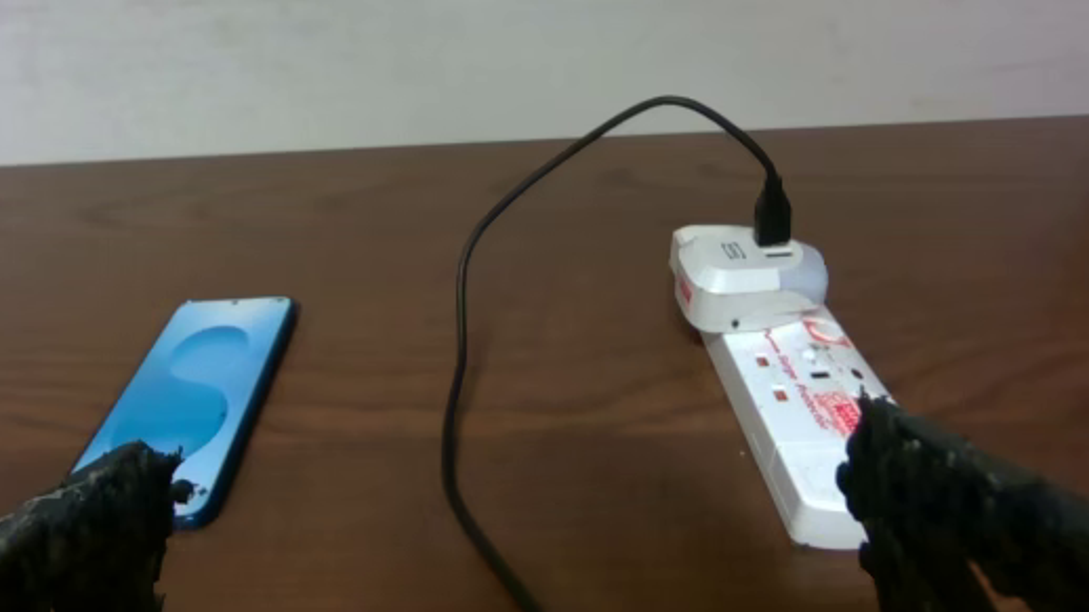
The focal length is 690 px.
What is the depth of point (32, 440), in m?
0.330
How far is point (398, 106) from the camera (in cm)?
61.1
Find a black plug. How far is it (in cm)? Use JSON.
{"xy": [770, 207], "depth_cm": 34.1}
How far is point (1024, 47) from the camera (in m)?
0.580
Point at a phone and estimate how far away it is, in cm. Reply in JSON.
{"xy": [186, 409], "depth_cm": 33.0}
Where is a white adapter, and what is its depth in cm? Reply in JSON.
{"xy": [793, 369], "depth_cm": 31.8}
